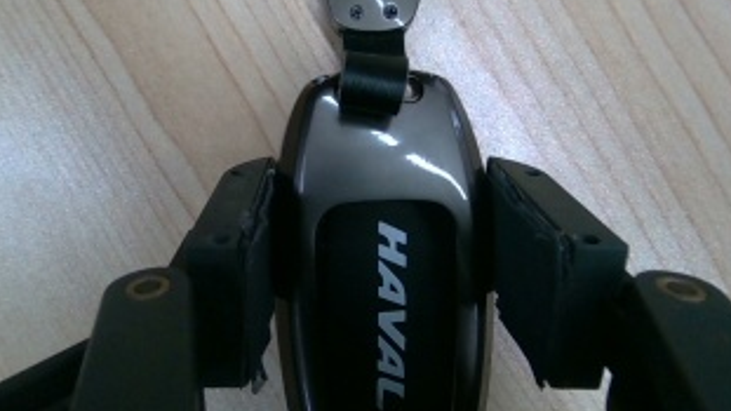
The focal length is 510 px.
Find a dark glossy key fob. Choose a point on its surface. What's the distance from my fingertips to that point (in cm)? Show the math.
Where the fingertips would meet: at (378, 198), depth ≈ 11.2 cm
Dark glossy key fob: at (381, 306), depth ≈ 8.4 cm
Forward = object depth - fingertip depth = 8.4 - 11.2 = -2.8 cm
Right of the fingertips ≈ -0.2 cm
Down from the fingertips ≈ 1.6 cm
Straight-line distance = √(forward² + right² + down²) = √((-2.8)² + (-0.2)² + 1.6²) = 3.2 cm
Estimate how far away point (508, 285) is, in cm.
8.3
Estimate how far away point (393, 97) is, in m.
0.077
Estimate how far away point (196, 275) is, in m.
0.069
